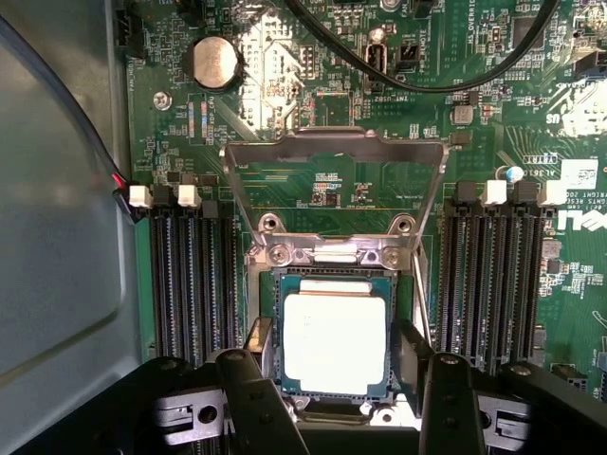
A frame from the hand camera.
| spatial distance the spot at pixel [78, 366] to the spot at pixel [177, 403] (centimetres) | 7.1 |
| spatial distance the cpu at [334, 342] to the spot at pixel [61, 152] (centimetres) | 12.5 |
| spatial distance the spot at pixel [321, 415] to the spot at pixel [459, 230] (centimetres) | 9.9 |
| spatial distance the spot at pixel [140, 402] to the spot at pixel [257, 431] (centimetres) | 3.2 |
